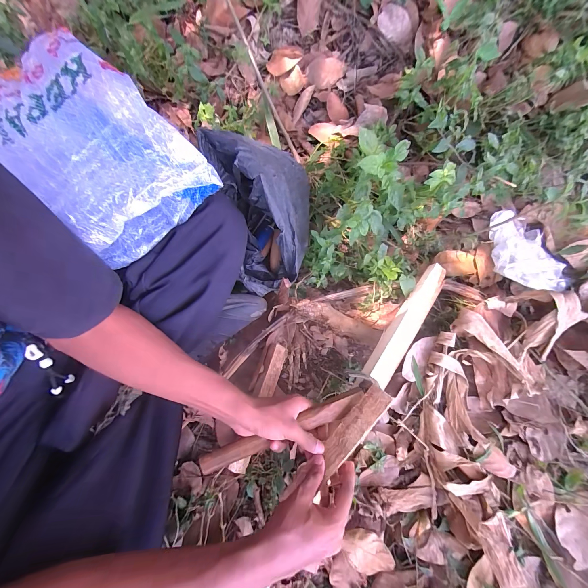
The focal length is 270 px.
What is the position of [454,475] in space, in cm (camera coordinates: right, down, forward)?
(25.6, 28.8, 42.5)

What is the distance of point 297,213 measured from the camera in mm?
491

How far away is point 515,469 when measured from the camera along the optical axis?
17.16 inches

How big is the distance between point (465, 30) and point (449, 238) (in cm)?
51.4

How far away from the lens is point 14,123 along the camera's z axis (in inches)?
10.44

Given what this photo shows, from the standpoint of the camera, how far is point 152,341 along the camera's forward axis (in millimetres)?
338

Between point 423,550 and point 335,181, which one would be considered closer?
point 423,550

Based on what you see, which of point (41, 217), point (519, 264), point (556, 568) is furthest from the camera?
point (519, 264)

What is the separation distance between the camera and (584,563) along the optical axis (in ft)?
1.268

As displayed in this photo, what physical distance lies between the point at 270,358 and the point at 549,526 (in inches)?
19.74

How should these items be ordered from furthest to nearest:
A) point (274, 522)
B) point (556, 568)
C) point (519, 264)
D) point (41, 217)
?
point (519, 264) → point (556, 568) → point (274, 522) → point (41, 217)

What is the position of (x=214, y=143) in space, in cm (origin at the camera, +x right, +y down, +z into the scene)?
(-12.1, -22.8, 40.4)

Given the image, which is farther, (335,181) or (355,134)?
(355,134)

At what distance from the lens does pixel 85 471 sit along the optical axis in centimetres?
33.0

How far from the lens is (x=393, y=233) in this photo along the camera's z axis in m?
0.575

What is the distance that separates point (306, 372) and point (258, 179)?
0.357 metres

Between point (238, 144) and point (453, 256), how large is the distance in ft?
1.569

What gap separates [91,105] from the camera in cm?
25.5

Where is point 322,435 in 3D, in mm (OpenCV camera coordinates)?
(43, 208, 393)

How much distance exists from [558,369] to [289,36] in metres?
0.945

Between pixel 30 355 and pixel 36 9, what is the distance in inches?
29.14

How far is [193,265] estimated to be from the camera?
0.353 metres
